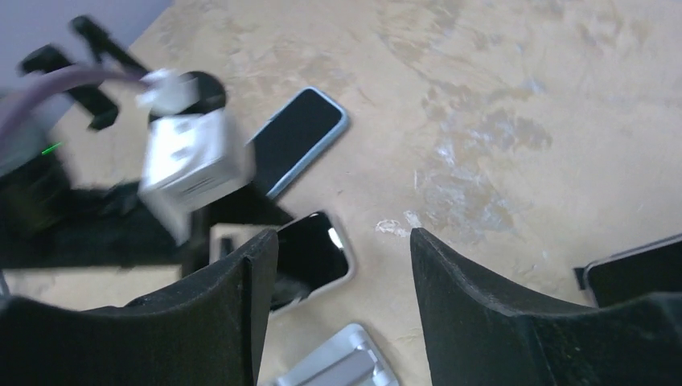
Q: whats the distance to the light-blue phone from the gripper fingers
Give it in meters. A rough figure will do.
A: 0.25 meters
